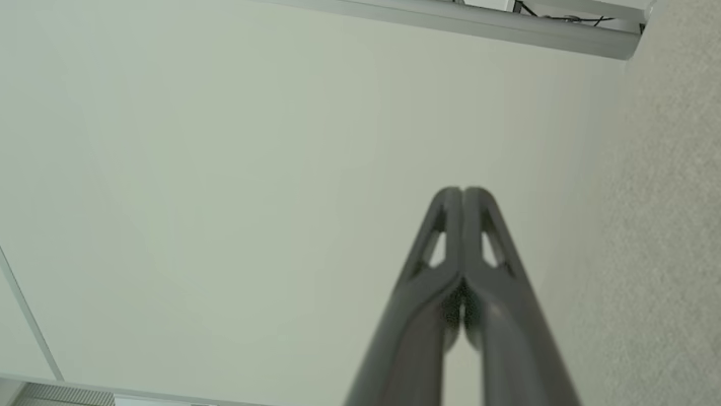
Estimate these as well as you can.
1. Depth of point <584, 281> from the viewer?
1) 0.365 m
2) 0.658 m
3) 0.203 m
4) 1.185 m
1) 0.365 m
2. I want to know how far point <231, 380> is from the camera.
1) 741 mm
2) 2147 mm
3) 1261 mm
3) 1261 mm
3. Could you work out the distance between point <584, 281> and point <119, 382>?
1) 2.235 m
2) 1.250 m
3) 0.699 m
2) 1.250 m
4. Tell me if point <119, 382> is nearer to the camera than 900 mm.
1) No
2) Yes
1) No
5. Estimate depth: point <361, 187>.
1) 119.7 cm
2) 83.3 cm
2) 83.3 cm
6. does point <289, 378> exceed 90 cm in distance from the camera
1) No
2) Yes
2) Yes
